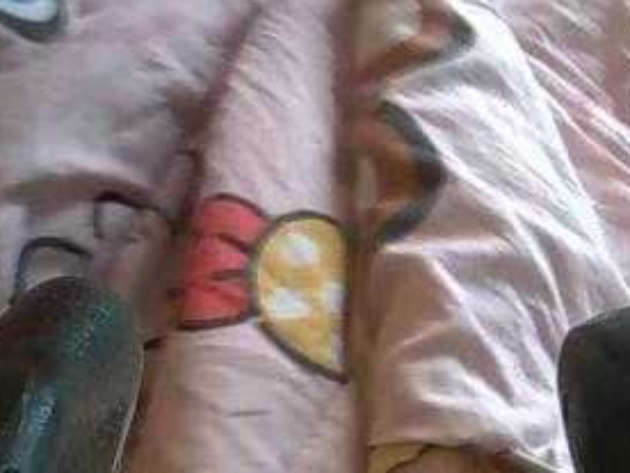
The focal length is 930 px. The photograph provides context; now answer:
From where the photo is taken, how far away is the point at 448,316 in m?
0.312

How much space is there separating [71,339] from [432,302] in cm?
23.8

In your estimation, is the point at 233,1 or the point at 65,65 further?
the point at 233,1

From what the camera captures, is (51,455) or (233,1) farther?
(233,1)

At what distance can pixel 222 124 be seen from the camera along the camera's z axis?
0.370 metres

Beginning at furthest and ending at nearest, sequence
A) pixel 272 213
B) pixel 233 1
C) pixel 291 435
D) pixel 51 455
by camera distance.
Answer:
pixel 233 1 → pixel 272 213 → pixel 291 435 → pixel 51 455

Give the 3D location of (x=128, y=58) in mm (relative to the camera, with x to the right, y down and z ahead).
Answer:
(-85, -80, 419)

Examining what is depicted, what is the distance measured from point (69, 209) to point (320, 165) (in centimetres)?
10.2

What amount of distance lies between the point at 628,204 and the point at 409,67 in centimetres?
12.9

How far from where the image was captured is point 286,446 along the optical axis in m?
0.284

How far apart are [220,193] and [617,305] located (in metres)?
0.166

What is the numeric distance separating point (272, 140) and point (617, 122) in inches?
9.02

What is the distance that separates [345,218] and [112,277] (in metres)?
0.093

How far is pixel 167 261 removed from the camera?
344 millimetres

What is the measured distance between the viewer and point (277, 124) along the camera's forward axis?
0.376m

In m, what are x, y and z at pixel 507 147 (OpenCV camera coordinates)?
(0.079, -0.036, 0.386)

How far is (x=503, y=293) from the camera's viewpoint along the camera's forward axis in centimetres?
33.0

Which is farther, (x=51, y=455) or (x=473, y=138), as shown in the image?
(x=473, y=138)

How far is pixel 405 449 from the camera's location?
0.933 ft

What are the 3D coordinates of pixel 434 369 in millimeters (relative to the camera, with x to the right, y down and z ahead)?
(38, 43, 300)

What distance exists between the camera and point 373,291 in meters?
0.326

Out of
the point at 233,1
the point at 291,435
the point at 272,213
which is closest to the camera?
the point at 291,435

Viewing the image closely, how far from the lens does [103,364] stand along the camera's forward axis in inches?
3.50
